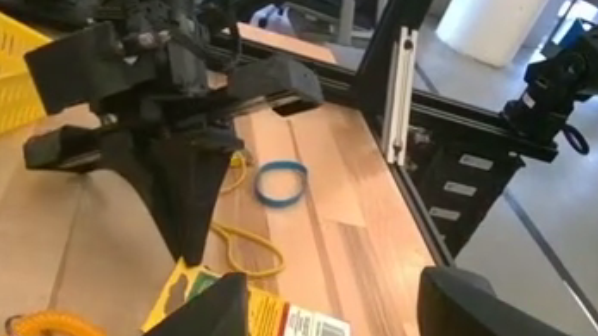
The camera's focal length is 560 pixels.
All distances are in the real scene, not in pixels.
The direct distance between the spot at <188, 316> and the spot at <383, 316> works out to 311 mm.
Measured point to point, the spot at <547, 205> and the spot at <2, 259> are 2742 mm apart.
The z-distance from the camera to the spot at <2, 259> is 301 mm.
